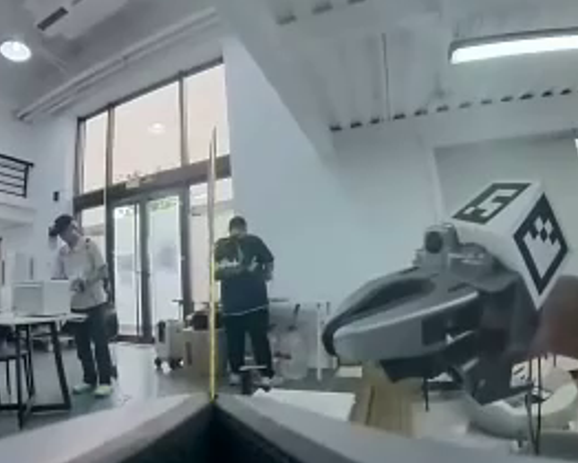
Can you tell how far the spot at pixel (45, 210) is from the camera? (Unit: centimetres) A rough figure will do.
521

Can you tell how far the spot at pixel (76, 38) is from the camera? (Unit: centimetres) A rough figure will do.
446

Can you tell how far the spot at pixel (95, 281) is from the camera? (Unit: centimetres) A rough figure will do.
252

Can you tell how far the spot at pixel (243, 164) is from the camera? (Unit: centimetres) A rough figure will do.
413

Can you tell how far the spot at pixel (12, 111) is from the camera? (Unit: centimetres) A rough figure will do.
497

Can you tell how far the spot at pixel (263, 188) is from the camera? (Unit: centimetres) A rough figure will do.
403

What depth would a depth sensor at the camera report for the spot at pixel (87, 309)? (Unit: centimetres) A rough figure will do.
243

